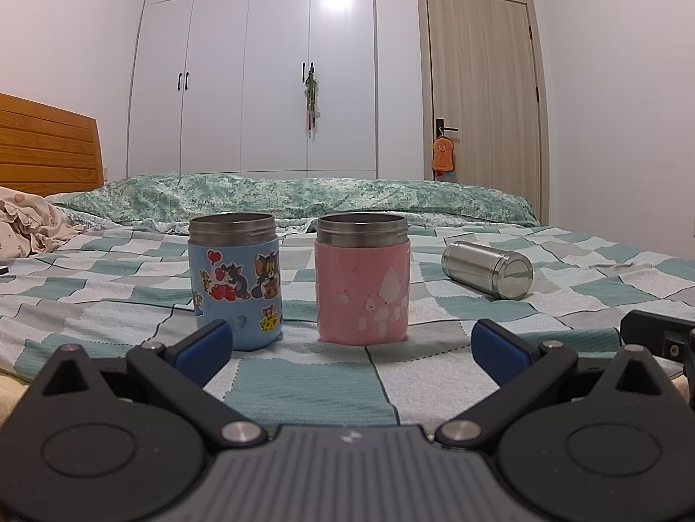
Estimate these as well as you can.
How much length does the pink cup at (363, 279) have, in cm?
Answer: 11.5 centimeters
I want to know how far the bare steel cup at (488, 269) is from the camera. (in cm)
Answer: 46.5 centimeters
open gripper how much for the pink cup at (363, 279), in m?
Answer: 0.077 meters
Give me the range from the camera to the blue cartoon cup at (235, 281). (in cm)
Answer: 28.9 centimeters
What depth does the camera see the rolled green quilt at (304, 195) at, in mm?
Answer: 1206 millimeters
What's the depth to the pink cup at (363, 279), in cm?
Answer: 29.0 centimeters
